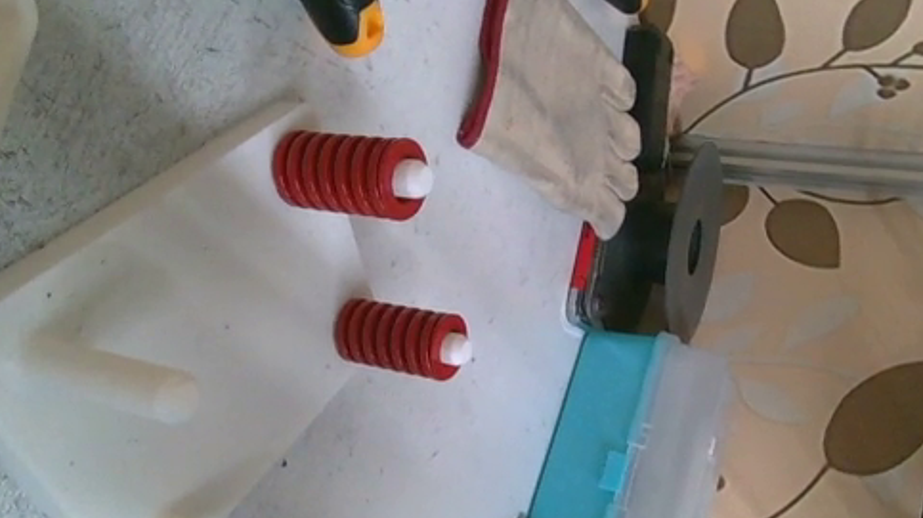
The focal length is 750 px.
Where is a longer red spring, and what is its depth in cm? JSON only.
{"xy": [394, 337], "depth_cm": 32.0}
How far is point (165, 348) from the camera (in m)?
0.25
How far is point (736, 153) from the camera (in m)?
0.83
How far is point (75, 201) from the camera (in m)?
0.23
